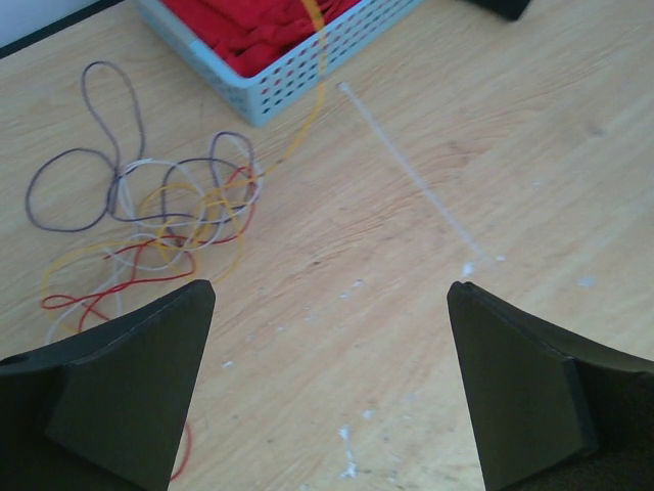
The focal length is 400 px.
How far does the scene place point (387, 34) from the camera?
0.447 m

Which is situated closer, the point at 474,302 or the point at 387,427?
the point at 474,302

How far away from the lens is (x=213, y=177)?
0.386 meters

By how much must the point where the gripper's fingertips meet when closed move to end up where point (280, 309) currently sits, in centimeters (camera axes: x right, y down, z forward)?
(-3.4, 3.7, 20.6)

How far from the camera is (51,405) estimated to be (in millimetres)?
65

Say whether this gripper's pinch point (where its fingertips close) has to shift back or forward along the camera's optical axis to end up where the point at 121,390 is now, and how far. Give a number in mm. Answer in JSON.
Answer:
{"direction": "back", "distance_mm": 64}

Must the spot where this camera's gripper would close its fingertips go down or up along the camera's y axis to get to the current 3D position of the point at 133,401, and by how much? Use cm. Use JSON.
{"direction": "down", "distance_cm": 1.7}

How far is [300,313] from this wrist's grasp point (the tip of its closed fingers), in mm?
211

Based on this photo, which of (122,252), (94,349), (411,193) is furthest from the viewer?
(411,193)

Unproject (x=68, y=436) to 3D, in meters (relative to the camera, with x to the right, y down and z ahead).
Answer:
(-0.045, 0.033, 0.069)

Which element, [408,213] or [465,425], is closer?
[465,425]

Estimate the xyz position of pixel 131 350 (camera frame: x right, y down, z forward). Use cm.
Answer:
(-4.4, 2.3, 9.0)

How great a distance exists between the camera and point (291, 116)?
410 mm

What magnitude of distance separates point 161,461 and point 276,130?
346 mm

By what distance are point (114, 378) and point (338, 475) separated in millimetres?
290

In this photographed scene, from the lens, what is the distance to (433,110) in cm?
42.4

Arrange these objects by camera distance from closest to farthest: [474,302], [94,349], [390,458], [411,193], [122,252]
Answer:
1. [94,349]
2. [474,302]
3. [390,458]
4. [122,252]
5. [411,193]

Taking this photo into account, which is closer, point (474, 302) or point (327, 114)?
point (474, 302)

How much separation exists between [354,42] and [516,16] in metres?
0.197

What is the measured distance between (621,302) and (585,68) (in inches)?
10.59

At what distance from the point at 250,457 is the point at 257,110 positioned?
30.1 cm

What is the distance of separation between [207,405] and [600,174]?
1.462 ft

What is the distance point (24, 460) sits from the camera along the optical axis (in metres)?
0.064

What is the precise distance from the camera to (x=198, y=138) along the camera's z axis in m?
0.396

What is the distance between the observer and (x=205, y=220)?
0.374 m

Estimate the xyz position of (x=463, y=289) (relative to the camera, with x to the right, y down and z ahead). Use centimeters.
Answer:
(4.5, 1.4, 13.2)

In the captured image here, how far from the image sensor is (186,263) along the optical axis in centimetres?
36.2
